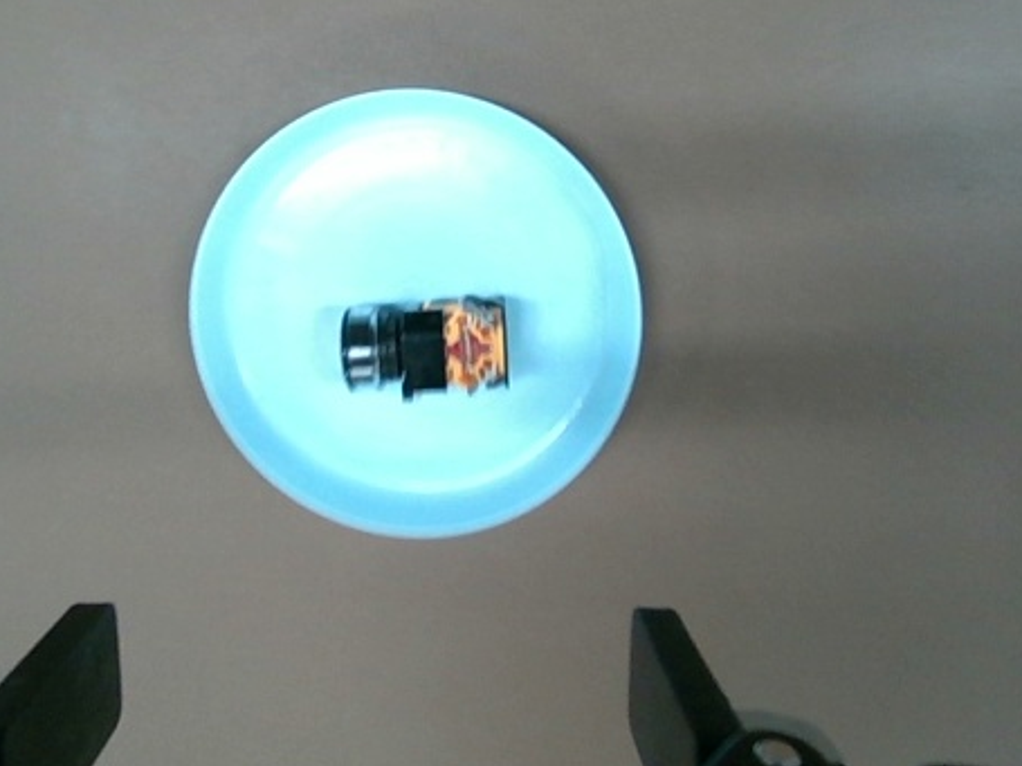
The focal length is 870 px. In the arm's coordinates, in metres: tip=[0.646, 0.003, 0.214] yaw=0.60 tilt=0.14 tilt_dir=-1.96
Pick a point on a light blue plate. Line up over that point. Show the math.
Light blue plate: pixel (263, 228)
Where the gripper would land: (464, 390)
Gap right in the image: about -0.083 m
Gap up in the image: about 0.070 m
Image right, in the arm's axes = (cos(yaw), sin(yaw)) = (cos(0.60), sin(0.60)) = (0.825, 0.565)
Image up, in the arm's axes = (-sin(yaw), cos(yaw)) = (-0.565, 0.825)
Move = gap right * image right + gap up * image up = -0.083 * (0.825, 0.565) + 0.070 * (-0.565, 0.825) = (-0.108, 0.011) m
Target = tip + move = (0.646, 0.003) + (-0.108, 0.011) = (0.538, 0.014) m
Distance to move = sqrt((-0.108)^2 + 0.011^2) = 0.109 m
Lined up before moving (within 0.02 m)? 0.109 >= 0.02, so no
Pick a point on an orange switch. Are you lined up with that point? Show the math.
Orange switch: pixel (427, 349)
Where the gripper would land: (464, 390)
Gap right in the image: about -0.012 m
Gap up in the image: about 0.023 m
Image right, in the arm's axes = (cos(yaw), sin(yaw)) = (cos(0.60), sin(0.60)) = (0.825, 0.565)
Image up, in the arm's axes = (-sin(yaw), cos(yaw)) = (-0.565, 0.825)
Move = gap right * image right + gap up * image up = -0.012 * (0.825, 0.565) + 0.023 * (-0.565, 0.825) = (-0.023, 0.012) m
Target = tip + move = (0.646, 0.003) + (-0.023, 0.012) = (0.623, 0.015) m
Distance to move = sqrt((-0.023)^2 + 0.012^2) = 0.026 m
Lined up (within 0.02 m)? 0.026 >= 0.02, so no
